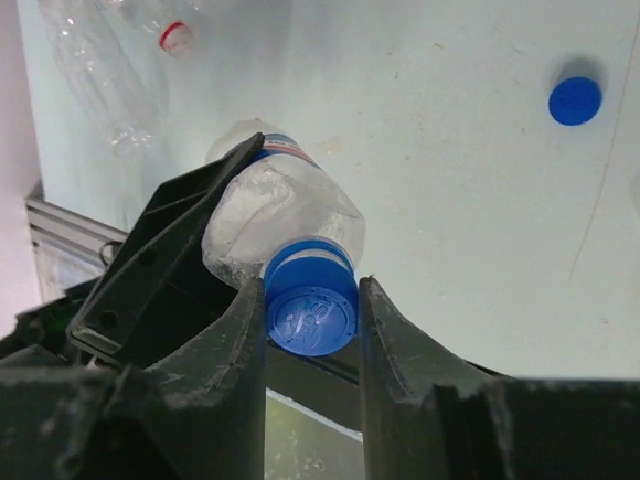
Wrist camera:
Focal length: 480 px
foreground pick, the spot at pixel <241, 95> vs the spot at pixel <288, 304> = The spot at pixel <288, 304>.
the spot at pixel <606, 171> range from camera = 30.6 centimeters.
the spot at pixel <83, 209> z distance from camera = 63.6 centimeters.
straight-line distance the spot at pixel <288, 304> to the spot at pixel <300, 105> = 30.8 centimeters.
the spot at pixel <141, 126> distance from viewpoint = 51.9 centimeters.
estimated depth of the spot at pixel <134, 212> = 58.1 centimeters.
